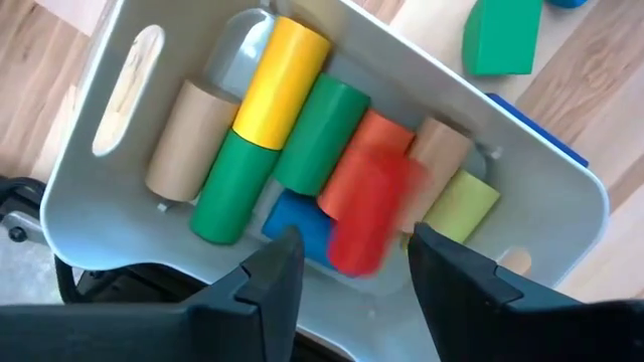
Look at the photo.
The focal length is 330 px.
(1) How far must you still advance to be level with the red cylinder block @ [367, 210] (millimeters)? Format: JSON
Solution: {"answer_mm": 49}
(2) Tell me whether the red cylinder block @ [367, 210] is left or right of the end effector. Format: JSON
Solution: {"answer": "right"}
